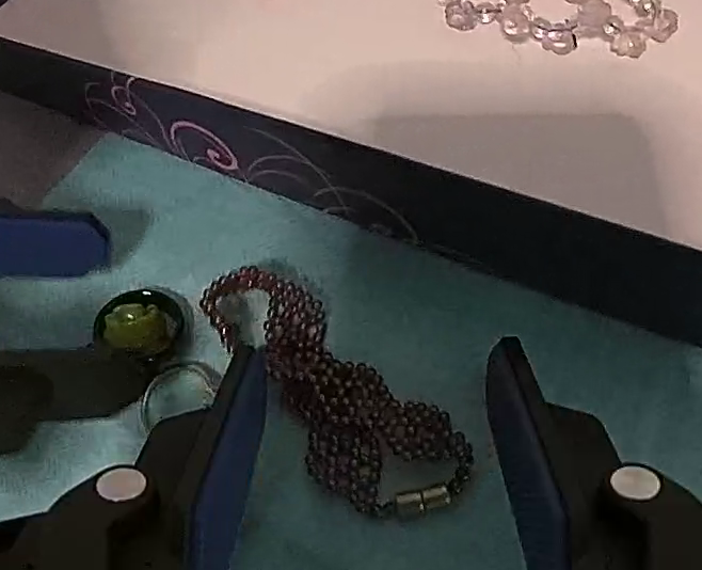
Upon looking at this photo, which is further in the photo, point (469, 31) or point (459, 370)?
point (469, 31)

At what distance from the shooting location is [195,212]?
0.553ft

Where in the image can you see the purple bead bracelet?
[359, 412]

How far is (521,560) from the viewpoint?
110mm

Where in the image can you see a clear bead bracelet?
(552, 8)

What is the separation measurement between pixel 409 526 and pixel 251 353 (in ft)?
0.14

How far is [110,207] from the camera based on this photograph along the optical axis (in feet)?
0.57

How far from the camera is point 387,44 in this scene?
0.19 m

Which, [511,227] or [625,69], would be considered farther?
[625,69]

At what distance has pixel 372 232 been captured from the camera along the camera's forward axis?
15.5 centimetres

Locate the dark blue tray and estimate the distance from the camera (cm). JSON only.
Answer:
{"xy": [472, 210], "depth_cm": 12.6}

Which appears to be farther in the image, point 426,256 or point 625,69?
point 625,69

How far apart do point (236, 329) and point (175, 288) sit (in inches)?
0.84

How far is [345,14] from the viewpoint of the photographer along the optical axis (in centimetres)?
20.3

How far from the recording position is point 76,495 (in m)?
0.08

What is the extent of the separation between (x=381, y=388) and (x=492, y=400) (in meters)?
0.03

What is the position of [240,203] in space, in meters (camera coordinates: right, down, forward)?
(-0.029, -0.021, 0.167)

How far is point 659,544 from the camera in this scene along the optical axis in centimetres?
6.8

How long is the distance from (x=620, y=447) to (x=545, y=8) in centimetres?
14.1

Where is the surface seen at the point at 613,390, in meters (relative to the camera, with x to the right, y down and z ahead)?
(0.053, 0.022, 0.124)
